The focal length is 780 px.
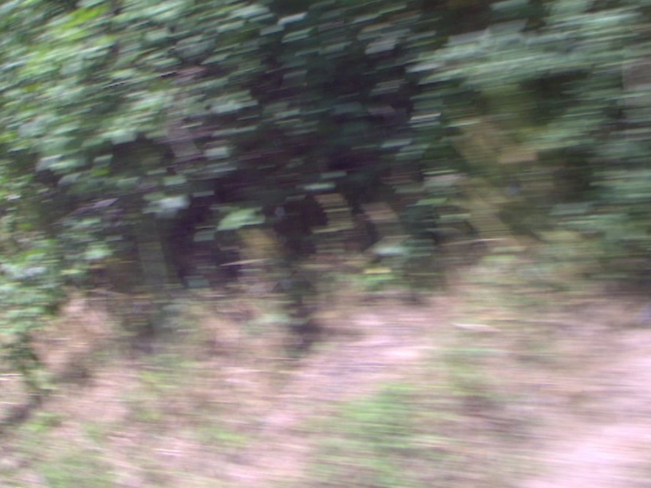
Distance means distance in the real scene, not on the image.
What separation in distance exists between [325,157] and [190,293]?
33.9 inches

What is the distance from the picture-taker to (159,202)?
3433mm

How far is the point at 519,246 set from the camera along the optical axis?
131 inches

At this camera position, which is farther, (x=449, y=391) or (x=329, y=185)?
(x=329, y=185)

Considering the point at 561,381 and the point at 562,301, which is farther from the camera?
the point at 562,301

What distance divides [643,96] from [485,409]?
1721mm

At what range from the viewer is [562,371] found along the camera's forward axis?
8.57 feet

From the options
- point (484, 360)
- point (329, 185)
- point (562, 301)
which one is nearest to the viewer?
point (484, 360)

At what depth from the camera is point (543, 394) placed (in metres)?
2.57

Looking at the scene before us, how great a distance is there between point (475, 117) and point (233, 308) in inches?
51.0

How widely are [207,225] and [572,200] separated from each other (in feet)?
6.71

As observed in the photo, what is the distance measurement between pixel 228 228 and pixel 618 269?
1.94 meters

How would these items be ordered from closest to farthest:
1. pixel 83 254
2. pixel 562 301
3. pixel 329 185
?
pixel 562 301 < pixel 83 254 < pixel 329 185

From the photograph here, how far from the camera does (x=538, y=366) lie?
8.88 feet

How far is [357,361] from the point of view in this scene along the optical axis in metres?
3.16

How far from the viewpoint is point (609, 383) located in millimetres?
2558

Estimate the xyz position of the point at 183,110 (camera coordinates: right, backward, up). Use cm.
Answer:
(-63, -346, 57)

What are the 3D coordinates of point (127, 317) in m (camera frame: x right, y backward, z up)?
(-1.04, -4.01, -0.37)

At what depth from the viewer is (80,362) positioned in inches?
149

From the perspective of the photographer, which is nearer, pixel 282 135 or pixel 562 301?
pixel 562 301

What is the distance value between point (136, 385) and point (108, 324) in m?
0.65

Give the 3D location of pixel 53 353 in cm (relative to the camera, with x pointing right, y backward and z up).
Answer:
(-148, -409, -57)

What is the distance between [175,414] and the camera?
3.13 metres
